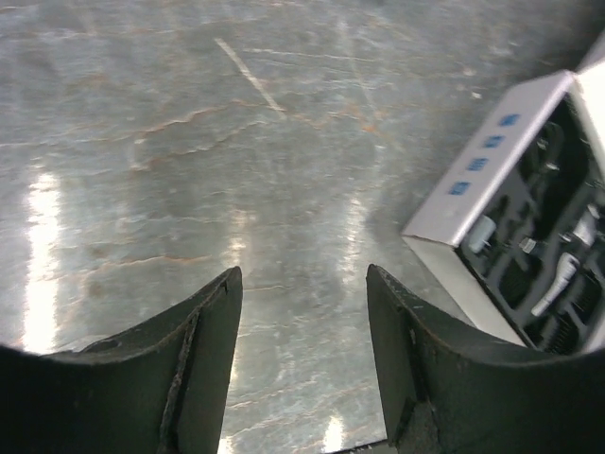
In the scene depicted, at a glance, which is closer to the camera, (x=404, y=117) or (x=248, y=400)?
(x=248, y=400)

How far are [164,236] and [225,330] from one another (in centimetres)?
15.2

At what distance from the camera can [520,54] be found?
15.17 inches

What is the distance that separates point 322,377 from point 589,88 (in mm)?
363

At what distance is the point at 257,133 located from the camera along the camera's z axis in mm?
269

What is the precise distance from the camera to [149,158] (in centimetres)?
23.9

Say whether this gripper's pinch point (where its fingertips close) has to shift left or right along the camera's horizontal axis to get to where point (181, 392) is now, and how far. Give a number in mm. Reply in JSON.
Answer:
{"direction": "left", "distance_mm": 25}

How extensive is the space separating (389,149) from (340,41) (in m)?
0.097

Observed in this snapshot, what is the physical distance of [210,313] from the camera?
3.89 inches

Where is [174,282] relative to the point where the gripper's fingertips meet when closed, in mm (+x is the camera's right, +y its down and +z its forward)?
(-91, 19, 107)

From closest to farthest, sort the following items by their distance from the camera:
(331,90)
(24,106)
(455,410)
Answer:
(455,410) → (24,106) → (331,90)

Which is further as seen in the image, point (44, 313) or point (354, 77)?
point (354, 77)

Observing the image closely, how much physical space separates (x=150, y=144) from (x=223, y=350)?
0.172 meters

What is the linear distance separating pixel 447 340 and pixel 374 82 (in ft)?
0.904

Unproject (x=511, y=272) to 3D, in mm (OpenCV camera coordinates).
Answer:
(192, 42, 346)

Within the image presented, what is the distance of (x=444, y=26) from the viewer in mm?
335

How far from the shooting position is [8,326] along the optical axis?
0.216 m

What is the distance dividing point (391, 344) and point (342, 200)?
0.213m

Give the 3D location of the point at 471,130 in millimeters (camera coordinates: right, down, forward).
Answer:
(163, -97, 367)

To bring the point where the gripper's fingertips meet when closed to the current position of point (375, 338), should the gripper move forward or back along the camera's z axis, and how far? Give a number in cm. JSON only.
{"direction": "back", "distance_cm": 2.2}

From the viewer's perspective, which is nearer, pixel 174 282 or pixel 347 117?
pixel 174 282

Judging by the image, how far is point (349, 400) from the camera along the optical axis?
341 mm

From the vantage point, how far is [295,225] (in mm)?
293

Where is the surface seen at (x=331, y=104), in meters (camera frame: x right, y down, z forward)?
(0.018, -0.098, 0.294)

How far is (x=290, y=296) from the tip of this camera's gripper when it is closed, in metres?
0.155

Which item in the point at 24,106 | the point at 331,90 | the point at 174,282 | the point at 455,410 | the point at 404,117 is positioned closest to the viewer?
the point at 455,410

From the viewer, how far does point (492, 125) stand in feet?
1.173
